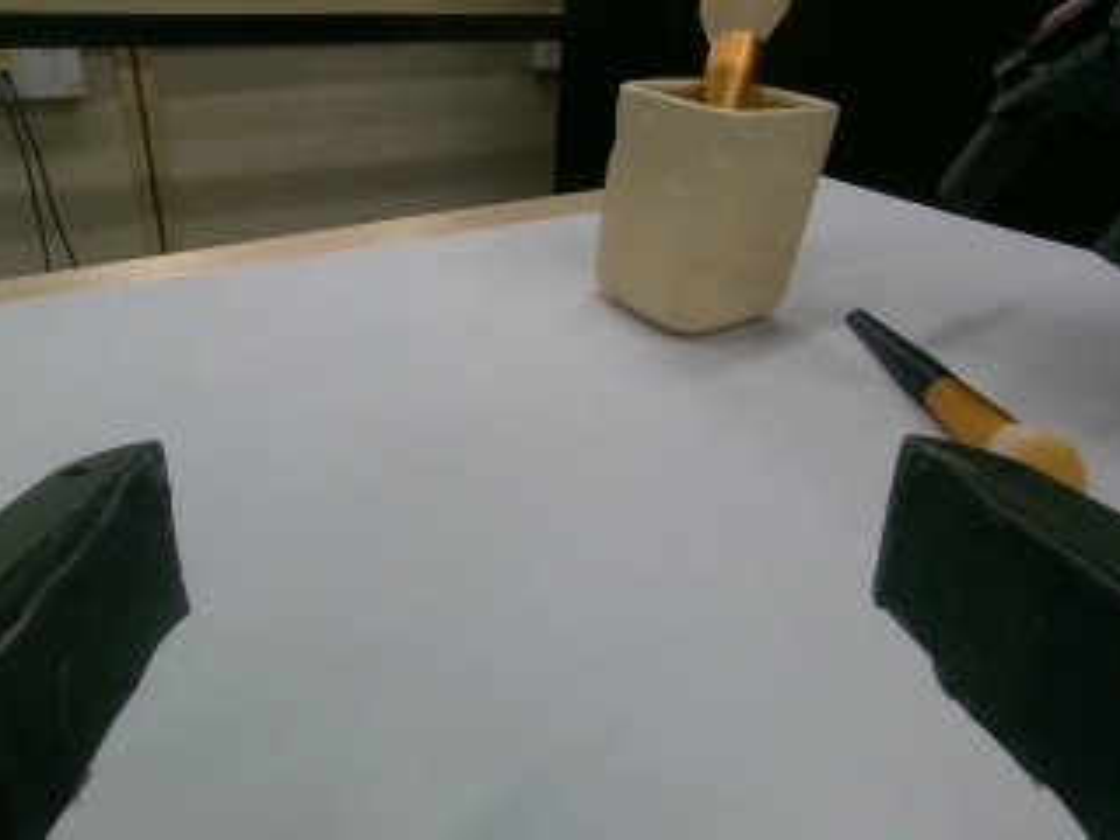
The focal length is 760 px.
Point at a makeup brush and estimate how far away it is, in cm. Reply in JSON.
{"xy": [967, 414], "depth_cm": 30.0}
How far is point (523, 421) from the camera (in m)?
0.306
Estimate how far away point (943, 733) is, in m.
0.191
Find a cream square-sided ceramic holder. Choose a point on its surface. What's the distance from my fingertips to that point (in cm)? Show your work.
Where the fingertips would meet: at (517, 471), depth ≈ 11.4 cm
Cream square-sided ceramic holder: at (715, 166), depth ≈ 33.1 cm
Ahead = object depth − fingertip depth = 33.1 − 11.4 = 21.7 cm
Right of the fingertips ≈ 10.5 cm
Down from the fingertips ≈ -11.9 cm
Distance = √(ahead² + right² + down²) = √(21.7² + 10.5² + (-11.9)²) = 26.9 cm
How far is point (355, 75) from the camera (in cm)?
153.2
